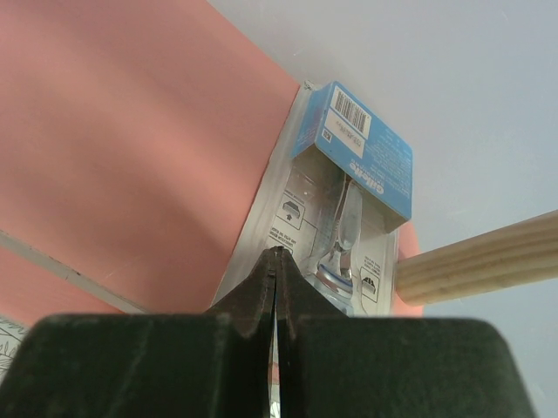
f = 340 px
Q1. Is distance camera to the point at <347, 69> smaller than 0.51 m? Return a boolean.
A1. True

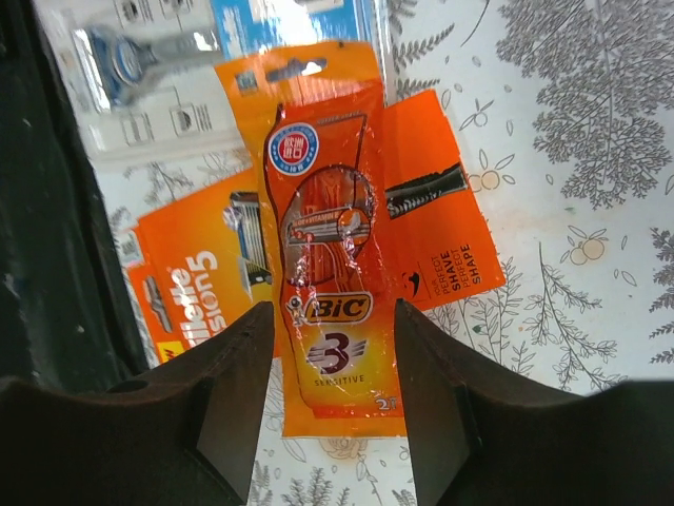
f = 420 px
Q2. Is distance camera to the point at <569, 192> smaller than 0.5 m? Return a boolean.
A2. True

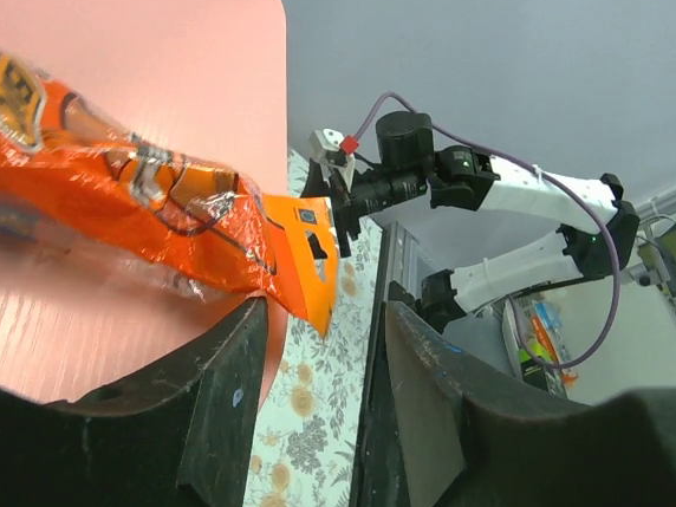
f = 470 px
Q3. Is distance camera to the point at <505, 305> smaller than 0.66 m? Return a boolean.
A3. False

